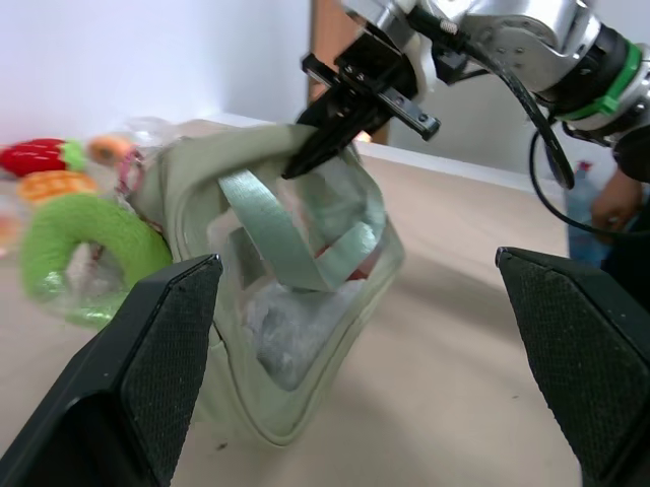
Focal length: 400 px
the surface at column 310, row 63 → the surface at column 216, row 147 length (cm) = 11
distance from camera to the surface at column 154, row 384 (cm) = 6
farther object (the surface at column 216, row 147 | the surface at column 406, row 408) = surface at column 406, row 408
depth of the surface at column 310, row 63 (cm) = 28
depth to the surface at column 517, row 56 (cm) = 27
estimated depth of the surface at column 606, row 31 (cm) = 26
